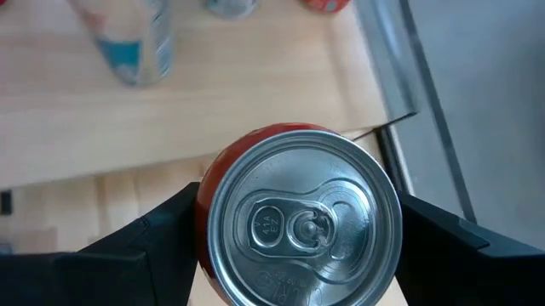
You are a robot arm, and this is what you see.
1. Work out how far the spot at pixel column 340, row 286 is from the camera's viewpoint. Roughly is fine.
8 centimeters or so.
2. Which one's further back, the spot at pixel column 327, row 213 or the spot at pixel column 90, row 205?
The spot at pixel column 90, row 205, by depth.
3. Can you estimate how far the spot at pixel column 243, row 247 is from the spot at pixel column 90, row 205? Roughly is fine.
It's about 33 centimeters.
4. ok so the spot at pixel column 296, row 161 and the spot at pixel column 136, row 36, which one is further away from the camera in this shot
The more distant is the spot at pixel column 136, row 36.
5. Is the spot at pixel column 243, row 247 nearer to the point the photo was taken from than the spot at pixel column 70, row 208? (Y/N)
Y.
6. How long would a straight line from the spot at pixel column 327, row 213 to the spot at pixel column 70, row 208 be? Roughly is fine.
Roughly 36 centimeters.
